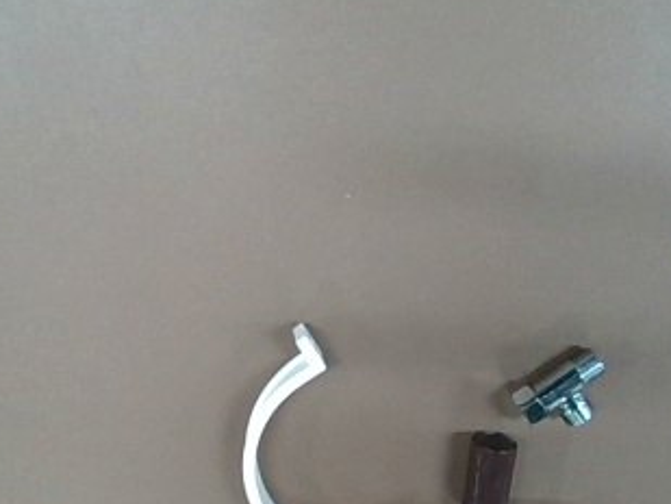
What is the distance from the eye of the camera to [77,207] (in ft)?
1.65

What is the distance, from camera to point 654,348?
1.763ft

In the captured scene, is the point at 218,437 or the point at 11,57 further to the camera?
the point at 218,437

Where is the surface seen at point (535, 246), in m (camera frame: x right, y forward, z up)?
(0.122, 0.520, 0.002)

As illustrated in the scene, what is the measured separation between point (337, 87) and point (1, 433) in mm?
303

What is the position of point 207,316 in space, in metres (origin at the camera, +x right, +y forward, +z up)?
(-0.079, 0.519, -0.040)

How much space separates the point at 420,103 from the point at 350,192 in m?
0.07

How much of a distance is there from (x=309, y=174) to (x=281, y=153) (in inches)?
0.82

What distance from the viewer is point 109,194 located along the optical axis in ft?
1.64

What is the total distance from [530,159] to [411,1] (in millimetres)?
114

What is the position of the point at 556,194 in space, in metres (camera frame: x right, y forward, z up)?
(0.132, 0.513, 0.033)

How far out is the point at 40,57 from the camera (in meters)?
0.48

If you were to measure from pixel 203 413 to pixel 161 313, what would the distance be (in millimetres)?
71

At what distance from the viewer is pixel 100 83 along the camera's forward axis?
1.599 feet

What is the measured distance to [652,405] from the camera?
54.5 centimetres

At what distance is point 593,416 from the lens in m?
0.55

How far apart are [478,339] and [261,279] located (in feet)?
0.46

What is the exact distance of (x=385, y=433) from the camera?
0.54 metres

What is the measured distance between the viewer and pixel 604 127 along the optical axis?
0.51 meters

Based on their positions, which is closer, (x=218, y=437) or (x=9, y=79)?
(x=9, y=79)
